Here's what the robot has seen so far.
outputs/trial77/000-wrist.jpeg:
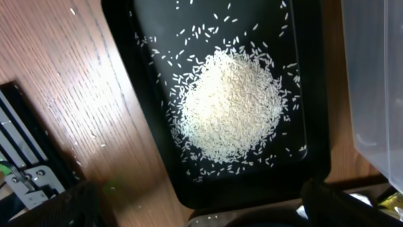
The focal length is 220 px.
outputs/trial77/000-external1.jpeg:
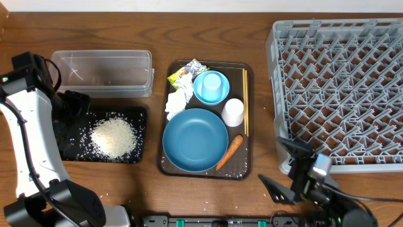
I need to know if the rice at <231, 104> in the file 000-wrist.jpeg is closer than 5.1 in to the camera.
no
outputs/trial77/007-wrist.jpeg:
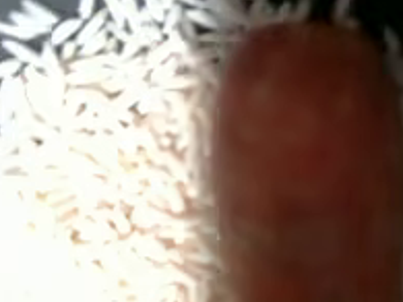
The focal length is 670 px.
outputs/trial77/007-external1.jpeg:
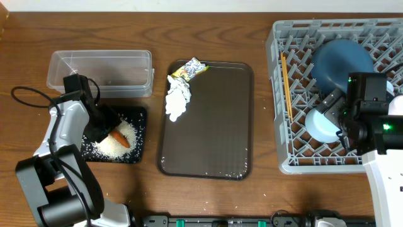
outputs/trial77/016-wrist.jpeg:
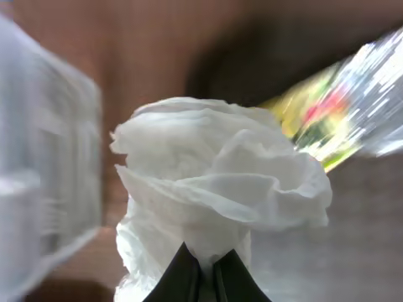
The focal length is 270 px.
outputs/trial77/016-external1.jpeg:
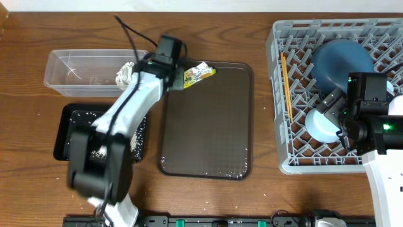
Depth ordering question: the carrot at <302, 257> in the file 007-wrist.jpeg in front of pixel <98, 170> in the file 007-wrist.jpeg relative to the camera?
yes
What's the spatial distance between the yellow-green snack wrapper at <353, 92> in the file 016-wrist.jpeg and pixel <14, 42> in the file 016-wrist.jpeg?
8.9 in
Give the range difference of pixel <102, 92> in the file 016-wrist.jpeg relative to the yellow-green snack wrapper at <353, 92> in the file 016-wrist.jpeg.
1.1 in
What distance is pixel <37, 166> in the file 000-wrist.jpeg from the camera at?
10.9 in
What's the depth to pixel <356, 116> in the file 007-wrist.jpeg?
3.2 in
